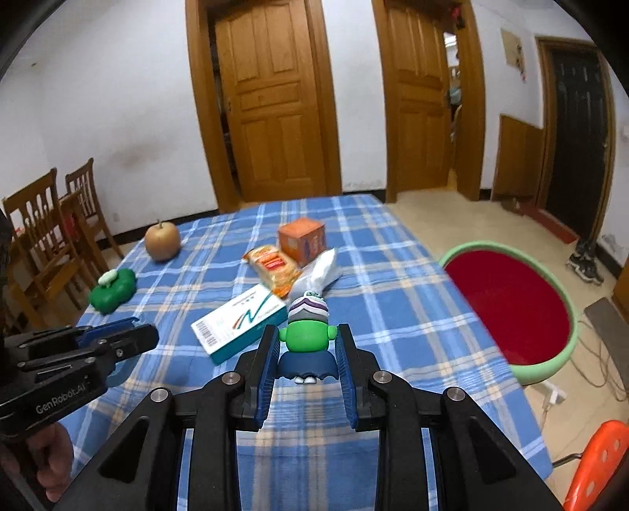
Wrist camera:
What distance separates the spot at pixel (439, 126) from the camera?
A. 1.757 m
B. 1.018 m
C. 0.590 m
A. 1.757 m
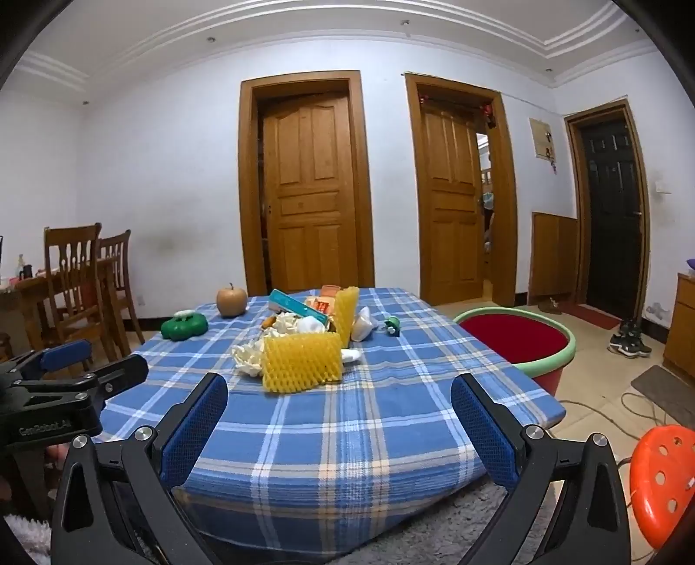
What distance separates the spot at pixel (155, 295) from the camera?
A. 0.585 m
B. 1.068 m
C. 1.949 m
C. 1.949 m
